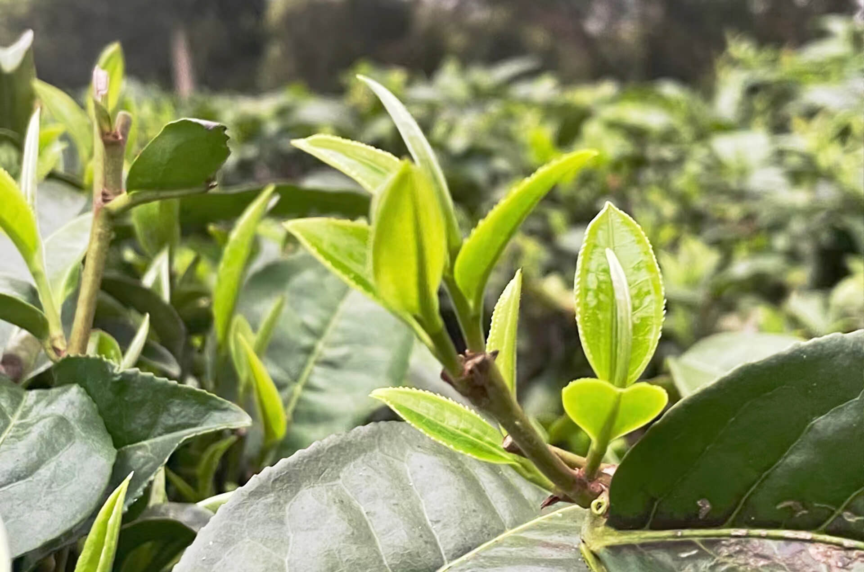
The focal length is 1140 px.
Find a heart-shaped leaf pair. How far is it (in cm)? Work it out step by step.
Pixel: (611, 406)
Edge pixels: (564, 406), (664, 406)
Span in pixels = 664 - 564 = 100 px
Actual span ≈ 1.4 cm
Distance from the camera = focal length × actual span / span in pixels = 1140 × 1.4 / 100 = 16.0 cm
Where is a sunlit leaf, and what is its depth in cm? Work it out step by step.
Pixel: (604, 293)
Edge pixels: (611, 203), (626, 383)
Span in pixels = √((626 - 611)² + (383 - 203)²) = 181 px
Actual span ≈ 2.6 cm
Distance from the camera = focal length × actual span / span in pixels = 1140 × 2.6 / 181 = 16.4 cm
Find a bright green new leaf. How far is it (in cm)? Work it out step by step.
Pixel: (421, 160)
Edge pixels: (362, 75), (461, 244)
Span in pixels = √((461 - 362)² + (244 - 75)²) = 196 px
Actual span ≈ 2.6 cm
Distance from the camera = focal length × actual span / span in pixels = 1140 × 2.6 / 196 = 15.1 cm
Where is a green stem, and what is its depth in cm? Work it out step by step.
Pixel: (519, 427)
Edge pixels: (464, 359), (588, 505)
Span in pixels = √((588 - 464)² + (505 - 359)²) = 192 px
Actual span ≈ 2.6 cm
Distance from the camera = focal length × actual span / span in pixels = 1140 × 2.6 / 192 = 15.4 cm
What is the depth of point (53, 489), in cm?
16.5
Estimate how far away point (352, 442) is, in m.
0.173
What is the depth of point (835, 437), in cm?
15.9
